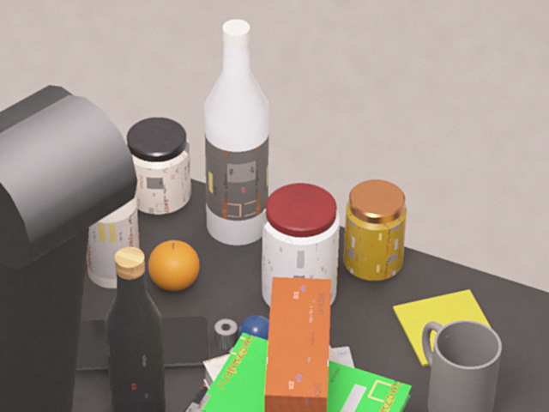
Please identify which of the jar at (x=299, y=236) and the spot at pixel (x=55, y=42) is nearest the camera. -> jar at (x=299, y=236)
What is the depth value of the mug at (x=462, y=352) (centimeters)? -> 198
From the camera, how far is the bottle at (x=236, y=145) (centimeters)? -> 208
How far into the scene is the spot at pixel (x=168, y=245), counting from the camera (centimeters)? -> 210
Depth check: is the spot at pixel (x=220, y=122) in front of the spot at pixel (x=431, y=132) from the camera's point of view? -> Yes.
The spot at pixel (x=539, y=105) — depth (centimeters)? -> 355
